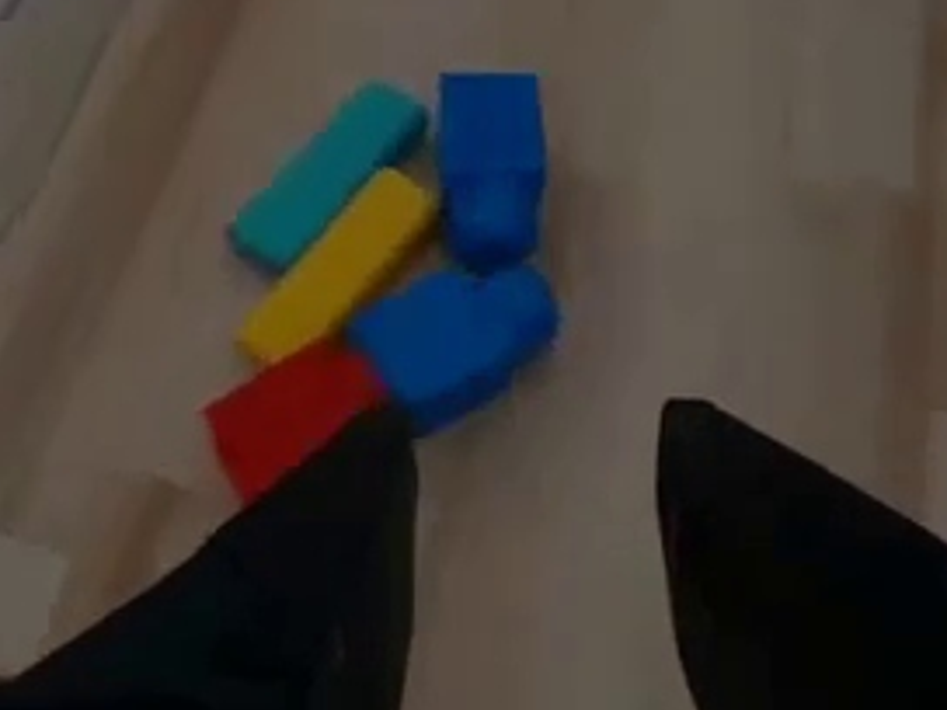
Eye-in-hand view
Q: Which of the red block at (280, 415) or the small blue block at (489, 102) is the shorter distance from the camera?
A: The red block
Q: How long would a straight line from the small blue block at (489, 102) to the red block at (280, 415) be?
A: 4.7 inches
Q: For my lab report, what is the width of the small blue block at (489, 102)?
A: 1.2 inches
